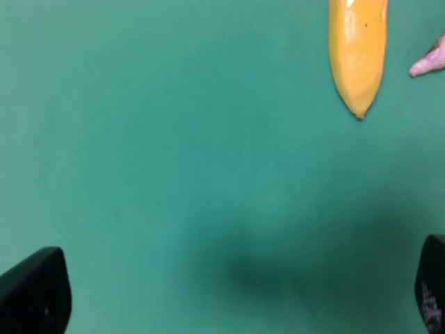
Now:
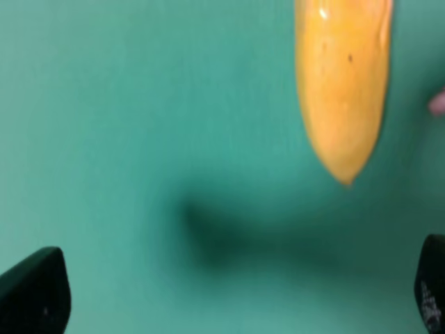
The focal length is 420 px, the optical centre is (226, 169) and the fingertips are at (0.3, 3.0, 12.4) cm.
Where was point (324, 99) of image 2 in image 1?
[350, 51]
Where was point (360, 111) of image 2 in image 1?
[372, 60]
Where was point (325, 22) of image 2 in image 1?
[351, 4]
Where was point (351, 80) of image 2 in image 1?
[367, 39]
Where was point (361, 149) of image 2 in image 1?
[372, 87]
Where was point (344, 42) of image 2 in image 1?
[362, 15]
